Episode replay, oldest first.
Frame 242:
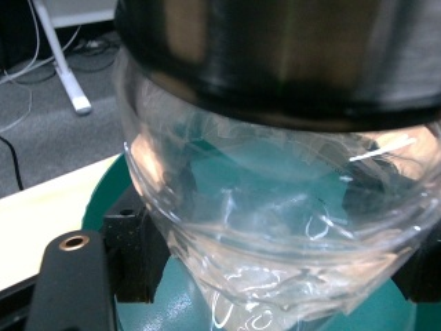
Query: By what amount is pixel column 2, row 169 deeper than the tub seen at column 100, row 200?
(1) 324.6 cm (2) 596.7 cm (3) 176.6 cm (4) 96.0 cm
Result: (4)
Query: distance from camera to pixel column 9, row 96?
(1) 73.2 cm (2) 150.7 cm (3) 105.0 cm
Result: (2)
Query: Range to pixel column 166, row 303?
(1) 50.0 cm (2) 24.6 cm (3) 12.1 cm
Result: (2)
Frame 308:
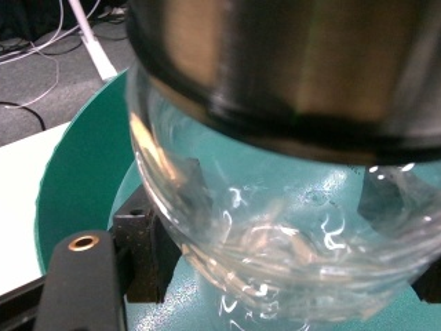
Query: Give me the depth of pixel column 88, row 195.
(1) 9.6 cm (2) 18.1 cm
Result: (2)
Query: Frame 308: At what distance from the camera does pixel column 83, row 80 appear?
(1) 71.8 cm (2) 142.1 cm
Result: (2)
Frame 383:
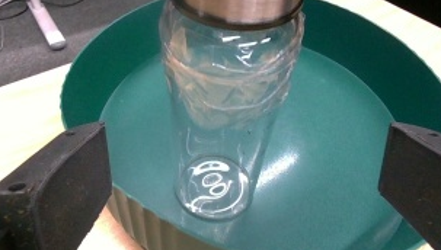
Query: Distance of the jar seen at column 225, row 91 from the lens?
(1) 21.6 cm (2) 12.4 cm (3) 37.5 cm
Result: (2)
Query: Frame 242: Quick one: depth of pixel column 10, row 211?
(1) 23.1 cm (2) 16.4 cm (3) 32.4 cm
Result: (3)
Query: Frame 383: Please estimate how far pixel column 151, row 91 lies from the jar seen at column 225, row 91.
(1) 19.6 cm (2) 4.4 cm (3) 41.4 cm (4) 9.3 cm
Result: (1)
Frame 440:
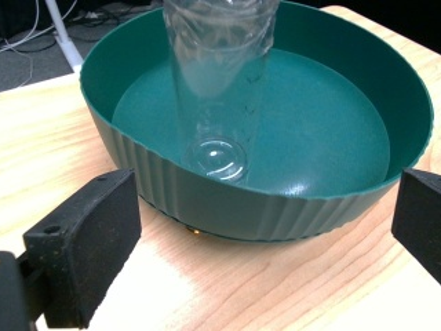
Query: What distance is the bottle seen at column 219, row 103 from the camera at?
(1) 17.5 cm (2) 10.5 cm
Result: (1)
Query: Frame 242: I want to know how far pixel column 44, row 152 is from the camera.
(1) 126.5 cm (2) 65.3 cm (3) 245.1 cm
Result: (1)
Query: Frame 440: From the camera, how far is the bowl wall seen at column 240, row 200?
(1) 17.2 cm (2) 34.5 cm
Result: (1)
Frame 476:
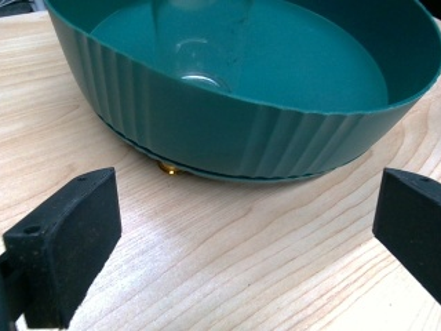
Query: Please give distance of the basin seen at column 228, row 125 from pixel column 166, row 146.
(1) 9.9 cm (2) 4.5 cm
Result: (2)
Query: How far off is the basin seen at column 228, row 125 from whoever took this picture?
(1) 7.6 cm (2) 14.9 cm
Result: (2)
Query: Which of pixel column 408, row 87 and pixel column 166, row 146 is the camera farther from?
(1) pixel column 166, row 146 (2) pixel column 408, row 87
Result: (2)
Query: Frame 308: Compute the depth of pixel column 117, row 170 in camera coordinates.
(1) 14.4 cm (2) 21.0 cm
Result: (2)
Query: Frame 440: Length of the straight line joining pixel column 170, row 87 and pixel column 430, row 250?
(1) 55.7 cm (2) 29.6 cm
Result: (2)
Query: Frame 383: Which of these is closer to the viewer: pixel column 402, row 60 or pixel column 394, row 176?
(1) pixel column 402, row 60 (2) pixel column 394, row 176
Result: (2)
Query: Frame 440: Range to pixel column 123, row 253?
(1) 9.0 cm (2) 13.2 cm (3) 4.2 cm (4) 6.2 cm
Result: (1)
